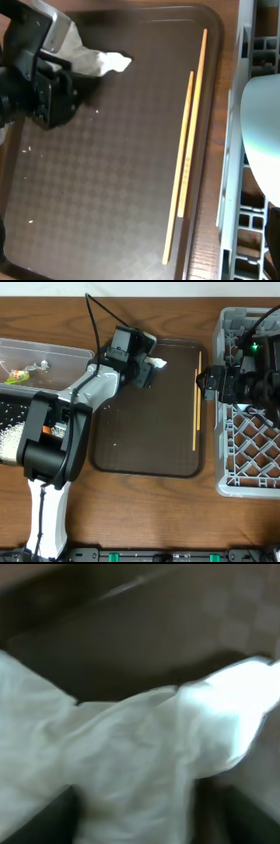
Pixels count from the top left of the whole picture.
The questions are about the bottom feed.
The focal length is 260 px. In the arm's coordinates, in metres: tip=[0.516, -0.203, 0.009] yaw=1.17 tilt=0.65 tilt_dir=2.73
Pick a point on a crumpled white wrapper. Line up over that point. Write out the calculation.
Crumpled white wrapper: at (101, 746)
Spot straight below the gripper: (148, 797)
Error right in the picture ≈ -0.017 m
Error up in the picture ≈ 0.019 m
Picture right, in the arm's axes = (cos(yaw), sin(yaw)) = (cos(1.17), sin(1.17)) = (0.390, 0.921)
Picture up, in the arm's axes = (-sin(yaw), cos(yaw)) = (-0.921, 0.390)
Move = error right × picture right + error up × picture up = -0.017 × (0.390, 0.921) + 0.019 × (-0.921, 0.390) = (-0.024, -0.008) m
New position = tip + move = (0.516, -0.203) + (-0.024, -0.008) = (0.492, -0.211) m
Length of the move = √((-0.024)² + (-0.008)²) = 0.025 m
Already lined up (within 0.02 m)? 0.025 ≥ 0.02, so no
